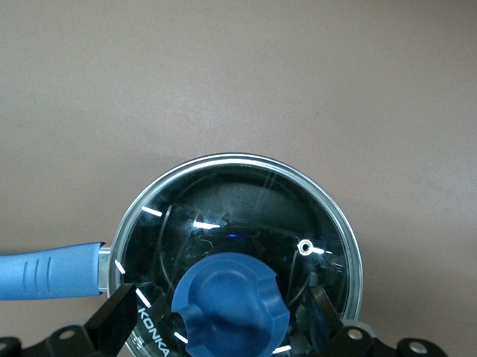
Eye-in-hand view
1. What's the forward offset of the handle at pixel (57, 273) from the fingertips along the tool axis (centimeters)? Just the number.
3.4
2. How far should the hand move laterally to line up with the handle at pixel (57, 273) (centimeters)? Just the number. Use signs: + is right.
-11.7
